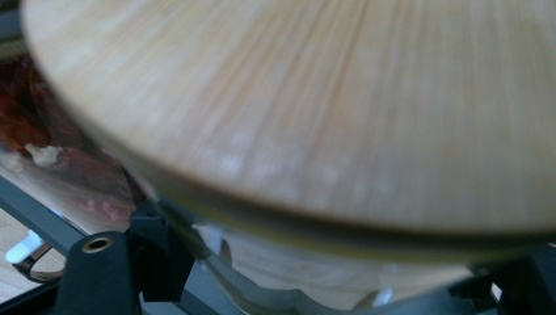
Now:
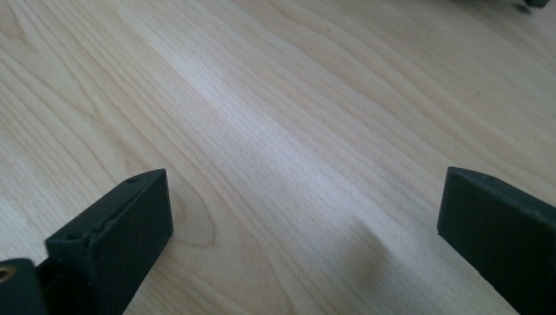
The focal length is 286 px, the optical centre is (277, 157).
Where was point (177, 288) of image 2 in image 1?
out of view
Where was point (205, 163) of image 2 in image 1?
out of view
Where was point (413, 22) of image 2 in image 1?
out of view
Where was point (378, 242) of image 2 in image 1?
out of view
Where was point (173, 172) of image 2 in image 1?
out of view
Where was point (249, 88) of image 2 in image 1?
out of view
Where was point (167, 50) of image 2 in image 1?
out of view
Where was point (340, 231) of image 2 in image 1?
out of view
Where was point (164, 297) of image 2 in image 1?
out of view
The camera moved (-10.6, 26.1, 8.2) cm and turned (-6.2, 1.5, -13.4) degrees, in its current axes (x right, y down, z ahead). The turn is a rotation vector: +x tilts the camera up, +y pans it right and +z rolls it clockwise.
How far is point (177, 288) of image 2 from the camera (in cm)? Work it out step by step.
Match in image 1: out of view, so can't triangulate
Depth by eye: about 9.2 cm
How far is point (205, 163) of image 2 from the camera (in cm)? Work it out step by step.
Match in image 1: out of view, so can't triangulate
Depth by eye: about 11.1 cm
